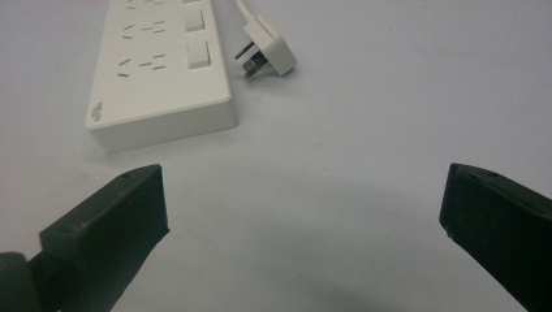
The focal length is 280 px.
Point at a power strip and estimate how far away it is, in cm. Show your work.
Position in the image: (156, 72)
Opposite edges: (93, 80), (222, 53)
Size in the image = √((222 − 93)² + (80 − 53)²) = 132 px
Actual size ≈ 8.5 cm
Depth = focal length × actual size ÷ size in the image = 280 × 8.5 ÷ 132 = 18.0 cm
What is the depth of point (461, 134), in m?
0.172
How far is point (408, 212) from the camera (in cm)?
14.6
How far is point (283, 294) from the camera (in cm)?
12.7
